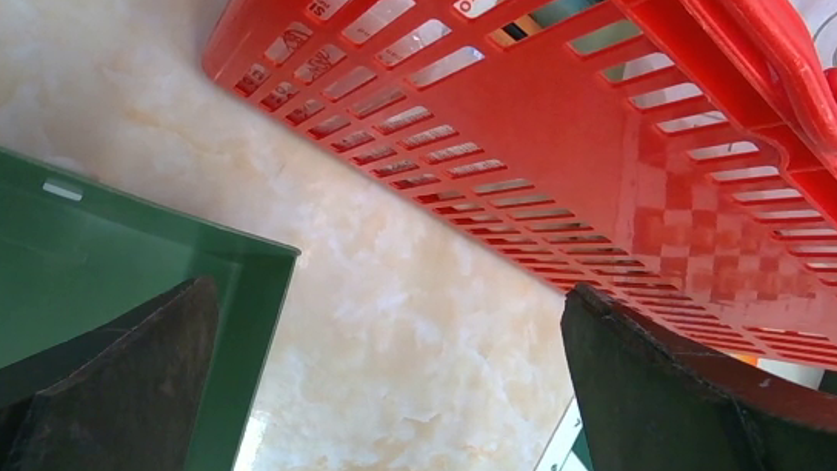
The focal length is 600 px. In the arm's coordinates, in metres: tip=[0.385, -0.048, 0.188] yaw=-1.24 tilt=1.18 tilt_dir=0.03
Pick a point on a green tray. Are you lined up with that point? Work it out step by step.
Green tray: pixel (13, 254)
Spot straight below the gripper: (180, 323)
Offset right in the picture ≈ -0.072 m
Offset up in the picture ≈ 0.026 m
Picture right, in the arm's axes = (cos(yaw), sin(yaw)) = (cos(-1.24), sin(-1.24)) = (0.325, -0.946)
Picture up, in the arm's axes = (-sin(yaw), cos(yaw)) = (0.946, 0.325)
Move = offset right × picture right + offset up × picture up = -0.072 × (0.325, -0.946) + 0.026 × (0.946, 0.325) = (0.001, 0.077) m
Goal = tip + move = (0.385, -0.048) + (0.001, 0.077) = (0.386, 0.029) m
Distance to move = √(0.001² + 0.077²) = 0.077 m
Lined up (within 0.02 m)? 0.077 ≥ 0.02, so no
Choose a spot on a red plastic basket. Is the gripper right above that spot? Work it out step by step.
Red plastic basket: pixel (723, 228)
Spot straight below the gripper: (180, 323)
Offset right in the picture ≈ 0.164 m
Offset up in the picture ≈ 0.036 m
Picture right, in the arm's axes = (cos(yaw), sin(yaw)) = (cos(-1.24), sin(-1.24)) = (0.325, -0.946)
Picture up, in the arm's axes = (-sin(yaw), cos(yaw)) = (0.946, 0.325)
Move = offset right × picture right + offset up × picture up = 0.164 × (0.325, -0.946) + 0.036 × (0.946, 0.325) = (0.087, -0.143) m
Goal = tip + move = (0.385, -0.048) + (0.087, -0.143) = (0.472, -0.191) m
Distance to move = √(0.087² + (-0.143)²) = 0.167 m
Lined up (within 0.02 m)? 0.167 ≥ 0.02, so no
